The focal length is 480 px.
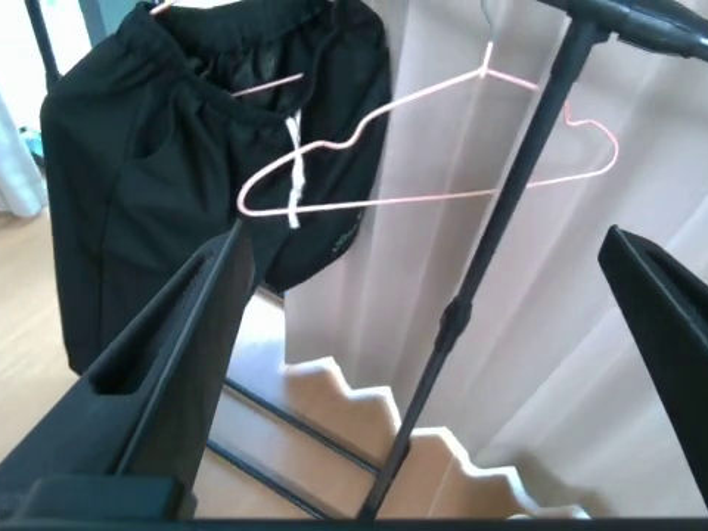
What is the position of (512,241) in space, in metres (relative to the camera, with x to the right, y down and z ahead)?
(0.264, -0.040, 0.769)

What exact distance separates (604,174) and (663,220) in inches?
3.93

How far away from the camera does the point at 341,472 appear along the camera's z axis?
118.1 cm

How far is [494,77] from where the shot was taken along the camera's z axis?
2.040ft

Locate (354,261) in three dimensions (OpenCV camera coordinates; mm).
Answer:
(4, -8, 1057)

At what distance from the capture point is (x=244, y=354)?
4.445 feet

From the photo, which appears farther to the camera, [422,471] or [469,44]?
[422,471]

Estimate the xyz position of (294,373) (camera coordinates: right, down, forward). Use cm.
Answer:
(-16.3, 30.2, 133.5)

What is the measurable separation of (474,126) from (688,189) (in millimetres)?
293

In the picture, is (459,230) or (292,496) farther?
(292,496)

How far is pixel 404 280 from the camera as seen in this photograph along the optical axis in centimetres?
99.6

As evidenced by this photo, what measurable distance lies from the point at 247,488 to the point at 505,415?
24.89 inches

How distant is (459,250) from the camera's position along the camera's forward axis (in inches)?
33.54

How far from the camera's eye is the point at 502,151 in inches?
26.94

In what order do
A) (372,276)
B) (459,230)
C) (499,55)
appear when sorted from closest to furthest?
(499,55), (459,230), (372,276)

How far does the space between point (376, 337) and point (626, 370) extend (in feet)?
1.863

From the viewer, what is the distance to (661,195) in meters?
0.586

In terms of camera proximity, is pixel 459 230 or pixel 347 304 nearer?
pixel 459 230

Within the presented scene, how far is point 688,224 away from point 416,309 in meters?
0.559

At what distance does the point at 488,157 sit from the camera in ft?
2.297

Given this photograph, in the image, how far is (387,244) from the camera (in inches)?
37.35

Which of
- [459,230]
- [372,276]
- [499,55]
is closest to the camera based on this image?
[499,55]

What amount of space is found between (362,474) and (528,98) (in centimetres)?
96.1
